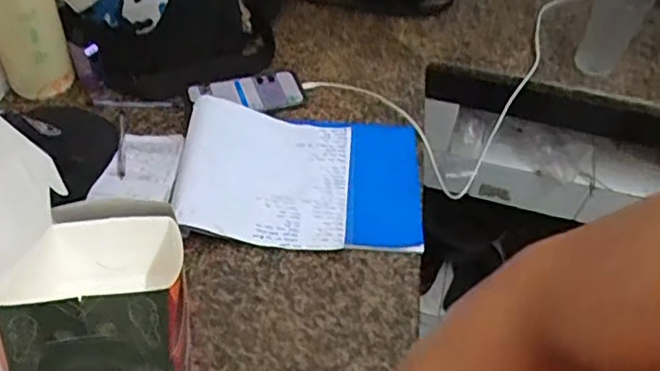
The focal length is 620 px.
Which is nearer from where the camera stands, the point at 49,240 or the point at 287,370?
the point at 49,240

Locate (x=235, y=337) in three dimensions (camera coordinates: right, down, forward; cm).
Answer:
(-10.1, 16.2, 65.2)

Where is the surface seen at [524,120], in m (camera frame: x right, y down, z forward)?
(0.321, -0.107, 1.034)

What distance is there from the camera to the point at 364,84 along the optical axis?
924mm

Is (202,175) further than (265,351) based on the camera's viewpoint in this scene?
Yes

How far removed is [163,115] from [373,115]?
296 mm

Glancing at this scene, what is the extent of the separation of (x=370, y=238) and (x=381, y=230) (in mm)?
16

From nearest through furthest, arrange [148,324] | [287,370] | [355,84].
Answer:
1. [148,324]
2. [287,370]
3. [355,84]

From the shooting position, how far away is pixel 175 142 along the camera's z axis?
2.584ft

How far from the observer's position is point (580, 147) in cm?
103.4

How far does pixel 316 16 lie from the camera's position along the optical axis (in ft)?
3.314

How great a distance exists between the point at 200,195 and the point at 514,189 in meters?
0.641

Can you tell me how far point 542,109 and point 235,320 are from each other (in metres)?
0.615

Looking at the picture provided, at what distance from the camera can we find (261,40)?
36.78 inches

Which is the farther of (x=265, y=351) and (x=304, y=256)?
(x=304, y=256)

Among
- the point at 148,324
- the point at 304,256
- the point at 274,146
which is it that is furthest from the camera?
the point at 274,146

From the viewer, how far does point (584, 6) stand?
1.047 meters

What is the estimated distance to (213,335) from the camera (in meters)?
0.654

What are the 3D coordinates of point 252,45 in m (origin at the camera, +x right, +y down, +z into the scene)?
(-0.118, -0.213, 0.930)

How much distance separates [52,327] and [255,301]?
0.282 meters

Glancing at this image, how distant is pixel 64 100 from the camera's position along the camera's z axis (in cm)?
87.0

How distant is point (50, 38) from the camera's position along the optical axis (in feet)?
2.673

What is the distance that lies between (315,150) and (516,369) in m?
0.491
